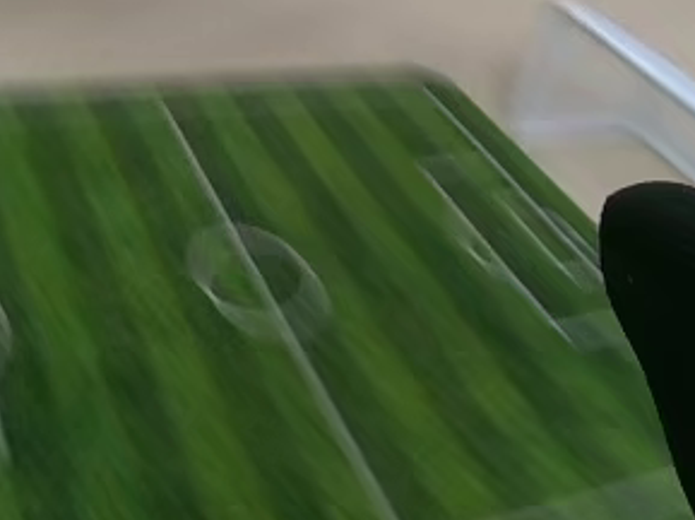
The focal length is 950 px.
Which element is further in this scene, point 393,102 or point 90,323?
point 393,102

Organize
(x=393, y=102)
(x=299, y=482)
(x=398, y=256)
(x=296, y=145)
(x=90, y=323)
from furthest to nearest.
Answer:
(x=393, y=102)
(x=296, y=145)
(x=398, y=256)
(x=90, y=323)
(x=299, y=482)

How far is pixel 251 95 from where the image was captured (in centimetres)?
33.5

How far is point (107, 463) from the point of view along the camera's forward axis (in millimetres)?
202

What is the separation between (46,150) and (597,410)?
0.563 ft

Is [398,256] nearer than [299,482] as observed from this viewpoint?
No

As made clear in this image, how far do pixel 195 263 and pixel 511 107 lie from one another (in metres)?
0.165

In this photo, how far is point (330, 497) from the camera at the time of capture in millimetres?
210

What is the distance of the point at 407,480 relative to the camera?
0.219m

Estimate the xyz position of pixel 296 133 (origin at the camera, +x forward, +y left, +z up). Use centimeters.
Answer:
(32.2, 1.7, 4.4)

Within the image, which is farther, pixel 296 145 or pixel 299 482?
pixel 296 145

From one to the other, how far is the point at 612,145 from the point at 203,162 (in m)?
0.159

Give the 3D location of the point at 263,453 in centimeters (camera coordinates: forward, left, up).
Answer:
(21.5, 1.9, -4.2)

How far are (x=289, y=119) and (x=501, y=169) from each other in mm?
75

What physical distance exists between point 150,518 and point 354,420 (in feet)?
0.182

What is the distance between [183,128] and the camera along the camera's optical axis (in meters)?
0.308

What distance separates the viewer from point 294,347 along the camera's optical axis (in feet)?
0.797

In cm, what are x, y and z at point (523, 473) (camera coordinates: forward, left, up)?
(22.9, -3.9, -4.8)

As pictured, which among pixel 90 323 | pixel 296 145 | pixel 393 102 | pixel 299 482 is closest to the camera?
pixel 299 482

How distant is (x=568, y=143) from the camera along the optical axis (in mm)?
358

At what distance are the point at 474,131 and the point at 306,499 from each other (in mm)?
180

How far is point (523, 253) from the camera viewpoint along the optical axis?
0.975ft

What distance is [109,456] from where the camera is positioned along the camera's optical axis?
0.203m
